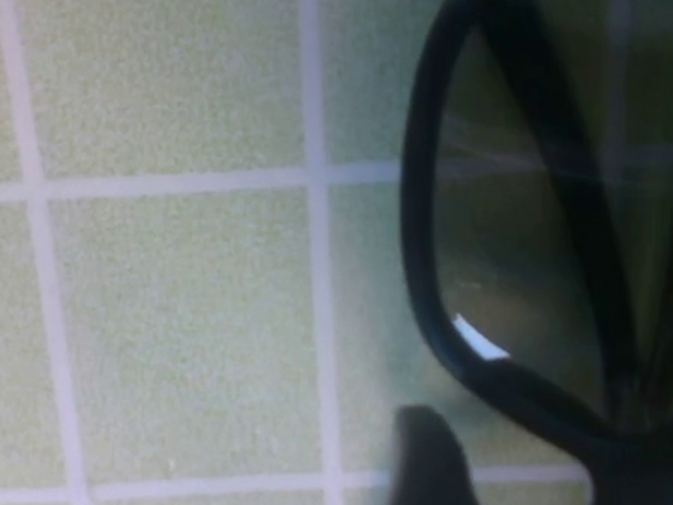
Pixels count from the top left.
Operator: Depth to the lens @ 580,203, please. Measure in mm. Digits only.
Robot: 134
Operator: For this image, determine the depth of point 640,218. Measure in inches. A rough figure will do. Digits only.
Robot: 5
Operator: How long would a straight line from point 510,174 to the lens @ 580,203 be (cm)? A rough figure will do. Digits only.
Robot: 1
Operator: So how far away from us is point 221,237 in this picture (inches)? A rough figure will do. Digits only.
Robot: 5
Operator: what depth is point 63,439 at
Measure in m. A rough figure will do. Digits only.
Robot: 0.14
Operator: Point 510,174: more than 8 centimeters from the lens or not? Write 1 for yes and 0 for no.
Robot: 1
